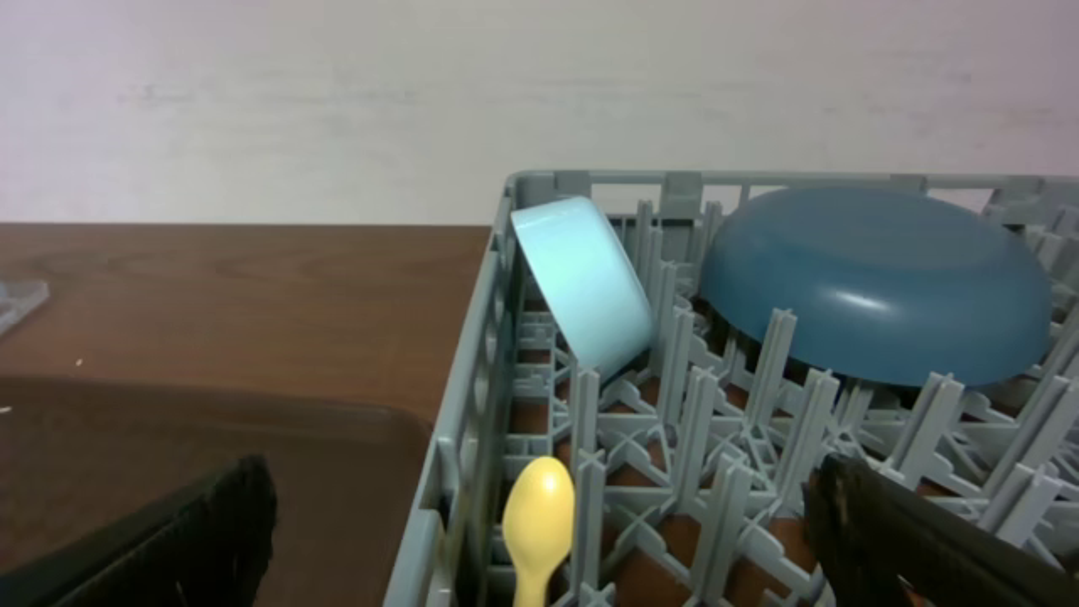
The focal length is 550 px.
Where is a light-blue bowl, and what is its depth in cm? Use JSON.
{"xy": [585, 280], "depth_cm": 28.7}
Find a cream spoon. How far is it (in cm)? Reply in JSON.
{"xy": [540, 518], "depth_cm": 23.4}
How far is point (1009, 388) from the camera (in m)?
0.344
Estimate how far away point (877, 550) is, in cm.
7.4
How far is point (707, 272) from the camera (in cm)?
37.0
